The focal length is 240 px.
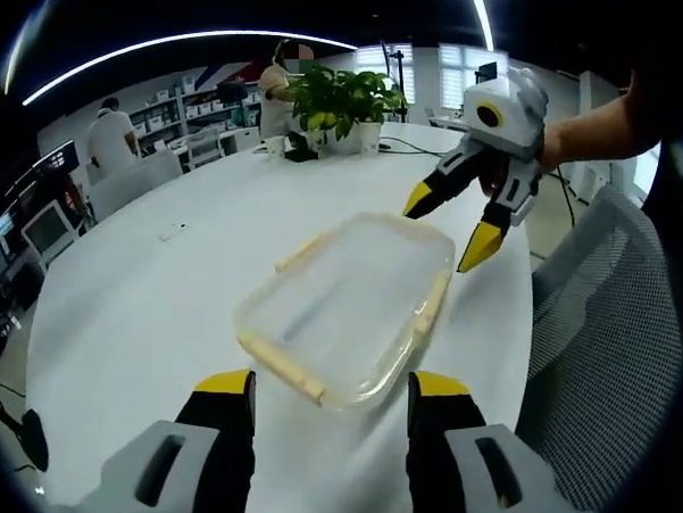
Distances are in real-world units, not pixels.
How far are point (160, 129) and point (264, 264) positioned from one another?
5.806 m

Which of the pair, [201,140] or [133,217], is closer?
[133,217]

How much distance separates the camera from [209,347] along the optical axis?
19.5cm

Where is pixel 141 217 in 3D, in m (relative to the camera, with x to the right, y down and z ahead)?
(-0.562, -0.114, 0.499)

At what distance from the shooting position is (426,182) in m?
0.230

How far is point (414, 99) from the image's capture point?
14.522 feet

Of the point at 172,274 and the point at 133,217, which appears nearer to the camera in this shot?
the point at 172,274

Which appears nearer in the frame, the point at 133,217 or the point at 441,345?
the point at 441,345

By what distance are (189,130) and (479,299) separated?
6.132 m

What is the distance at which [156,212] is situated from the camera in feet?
1.683

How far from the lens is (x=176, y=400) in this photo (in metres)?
0.145

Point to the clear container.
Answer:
(354, 311)

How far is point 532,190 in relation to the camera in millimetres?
153

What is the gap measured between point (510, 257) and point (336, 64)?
689.0 centimetres

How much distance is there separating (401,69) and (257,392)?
2.488 meters

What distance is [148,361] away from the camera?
174 mm

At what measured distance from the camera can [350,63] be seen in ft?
15.541

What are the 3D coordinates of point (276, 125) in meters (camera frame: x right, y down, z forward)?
(-0.407, -0.842, 1.343)

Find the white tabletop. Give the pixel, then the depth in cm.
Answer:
(142,311), 23.0 cm
